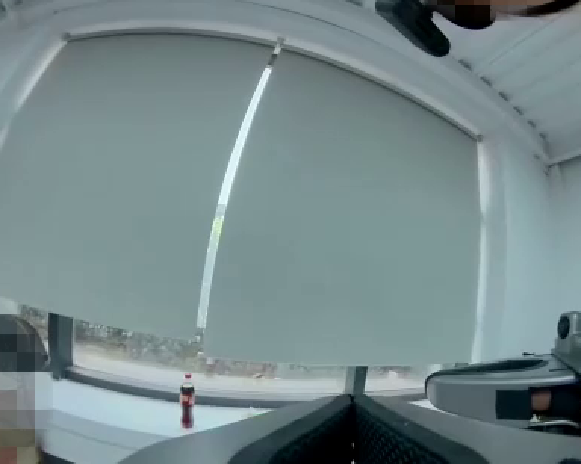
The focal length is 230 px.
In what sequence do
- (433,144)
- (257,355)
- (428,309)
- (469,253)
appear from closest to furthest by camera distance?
(257,355)
(428,309)
(469,253)
(433,144)

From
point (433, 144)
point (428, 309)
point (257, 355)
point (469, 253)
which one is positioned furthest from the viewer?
point (433, 144)

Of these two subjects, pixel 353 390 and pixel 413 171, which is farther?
pixel 413 171

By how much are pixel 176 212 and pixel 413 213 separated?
1.367m

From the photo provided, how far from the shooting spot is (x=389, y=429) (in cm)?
5.7

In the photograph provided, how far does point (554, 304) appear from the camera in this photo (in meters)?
1.236

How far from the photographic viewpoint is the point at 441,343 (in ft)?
3.845

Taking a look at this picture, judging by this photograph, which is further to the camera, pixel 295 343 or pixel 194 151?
pixel 194 151

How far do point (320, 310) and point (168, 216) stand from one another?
894 mm

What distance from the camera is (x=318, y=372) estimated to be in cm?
119.3

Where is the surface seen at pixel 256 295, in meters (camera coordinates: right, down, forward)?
(-0.173, 0.303, 1.107)

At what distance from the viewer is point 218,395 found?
104.6 centimetres

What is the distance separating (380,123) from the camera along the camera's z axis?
1491mm

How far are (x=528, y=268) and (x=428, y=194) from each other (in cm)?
112.8

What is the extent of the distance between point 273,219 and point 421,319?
1.078 metres

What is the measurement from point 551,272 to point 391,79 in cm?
233.8

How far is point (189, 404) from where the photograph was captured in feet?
2.644

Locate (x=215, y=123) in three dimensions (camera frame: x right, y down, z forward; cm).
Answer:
(-42.9, -61.3, 130.4)

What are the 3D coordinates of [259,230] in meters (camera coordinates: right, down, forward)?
(-0.156, -0.009, 1.192)

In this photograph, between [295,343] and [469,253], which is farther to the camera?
[469,253]

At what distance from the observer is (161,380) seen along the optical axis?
3.532 feet

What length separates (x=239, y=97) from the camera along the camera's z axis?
1.370 m

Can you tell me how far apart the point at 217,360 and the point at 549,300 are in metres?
2.867
